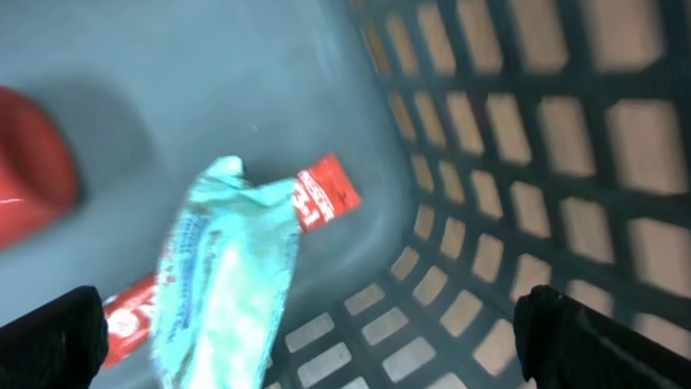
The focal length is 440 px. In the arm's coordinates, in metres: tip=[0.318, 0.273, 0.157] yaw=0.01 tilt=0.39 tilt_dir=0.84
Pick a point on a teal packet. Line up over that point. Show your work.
Teal packet: at (230, 249)
Spot straight below the gripper: (260, 206)
Offset right in the picture ≈ -0.013 m
Offset up in the picture ≈ -0.015 m
Picture right, in the arm's axes = (cos(yaw), sin(yaw)) = (cos(0.01), sin(0.01)) = (1.000, 0.010)
Picture up, in the arm's axes = (-sin(yaw), cos(yaw)) = (-0.010, 1.000)
Move = offset right · picture right + offset up · picture up = -0.013 · (1.000, 0.010) + (-0.015) · (-0.010, 1.000) = (-0.013, -0.015) m
New position = tip + move = (0.318, 0.273) + (-0.013, -0.015) = (0.305, 0.258) m
Distance to move = √((-0.013)² + (-0.015)²) = 0.01985 m
Lined up before the move (within 0.02 m)? 0.01985 < 0.02, so yes
